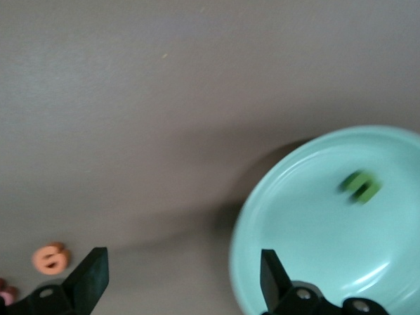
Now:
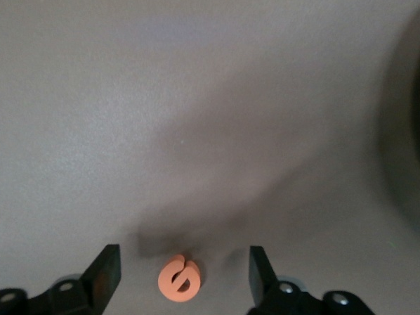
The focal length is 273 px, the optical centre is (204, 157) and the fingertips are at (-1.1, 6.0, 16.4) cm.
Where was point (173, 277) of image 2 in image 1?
[46, 256]
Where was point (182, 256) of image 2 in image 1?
[59, 245]
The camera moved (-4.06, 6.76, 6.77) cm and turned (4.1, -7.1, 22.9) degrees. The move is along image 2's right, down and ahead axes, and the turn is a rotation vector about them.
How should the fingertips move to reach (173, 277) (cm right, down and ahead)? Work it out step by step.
Match in image 1: (46, 256)
Lens distortion: small
With the camera's turn undone = (46, 256) rotated by (-4.1, 7.1, -22.9) degrees = (135, 319)
Parallax in y = 319 − 277 = 42 px
Pixels from centre = 319 − 157 = 162 px
Depth = (focal length × move down − pixels from centre × move ahead) ÷ parallax = (273 × 6.76 − 162 × 6.77) ÷ 42 = (1845.48 − 1096.74) ÷ 42 = 748.74 ÷ 42 = 17.8 cm
Right of the camera = (x − centre x) × depth ÷ focal length = (173 − 204) × 17.8 ÷ 273 = -2.0 cm
Down from the camera = (y − centre y) × depth ÷ focal length = (277 − 157) × 17.8 ÷ 273 = 7.8 cm
Offset = (right, down, depth) − fingertips = (-2.0, 7.8, 17.8) − (-1.1, 6.0, 16.4) = (-0.9, 1.8, 1.4) cm
Between the fingers? no
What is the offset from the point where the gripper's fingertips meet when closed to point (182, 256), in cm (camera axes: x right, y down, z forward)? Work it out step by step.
Match in image 1: (59, 245)
Lens distortion: small
With the camera's turn undone = (59, 245) rotated by (-4.1, 7.1, -22.9) degrees = (143, 305)
Parallax in y = 305 − 256 = 49 px
Pixels from centre = 305 − 157 = 148 px
Depth = (focal length × move down − pixels from centre × move ahead) ÷ parallax = (273 × 6.76 − 148 × 6.77) ÷ 49 = (1845.48 − 1001.96) ÷ 49 = 843.52 ÷ 49 = 17.2 cm
Right of the camera = (x − centre x) × depth ÷ focal length = (182 − 204) × 17.2 ÷ 273 = -1.4 cm
Down from the camera = (y − centre y) × depth ÷ focal length = (256 − 157) × 17.2 ÷ 273 = 6.2 cm
Offset = (right, down, depth) − fingertips = (-1.4, 6.2, 17.2) − (-1.1, 6.0, 16.4) = (-0.3, 0.2, 0.8) cm
Between the fingers? maybe
